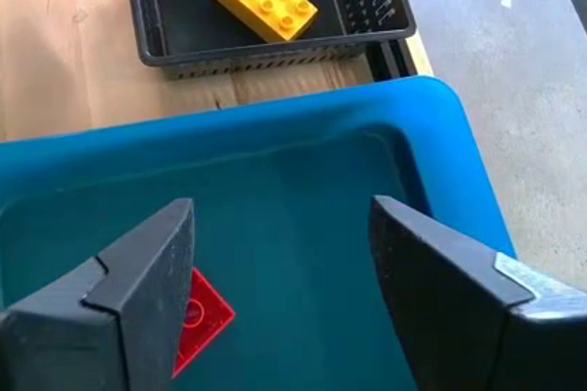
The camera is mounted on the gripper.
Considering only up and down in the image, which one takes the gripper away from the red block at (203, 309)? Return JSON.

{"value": "up"}

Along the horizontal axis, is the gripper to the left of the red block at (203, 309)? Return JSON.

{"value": false}

